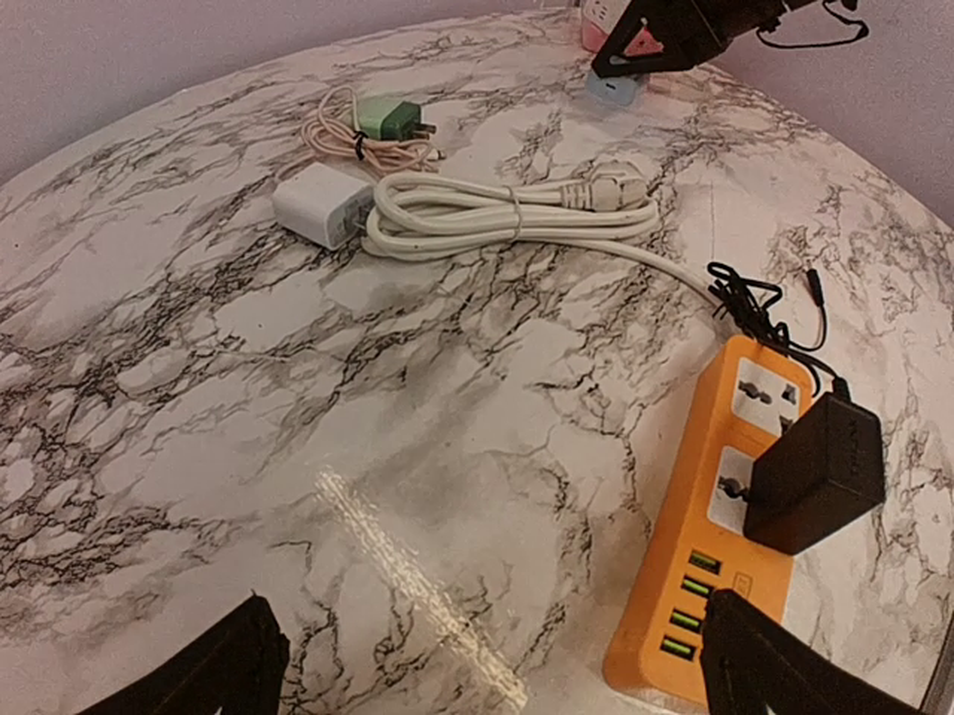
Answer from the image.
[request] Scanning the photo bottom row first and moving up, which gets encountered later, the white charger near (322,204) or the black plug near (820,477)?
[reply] The white charger.
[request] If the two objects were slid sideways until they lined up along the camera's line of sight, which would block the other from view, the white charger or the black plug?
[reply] The black plug.
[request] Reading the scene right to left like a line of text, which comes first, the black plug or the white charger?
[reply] The black plug.
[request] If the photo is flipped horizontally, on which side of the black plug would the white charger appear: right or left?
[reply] Right.
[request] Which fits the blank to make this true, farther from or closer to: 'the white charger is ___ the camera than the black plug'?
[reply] Farther from.
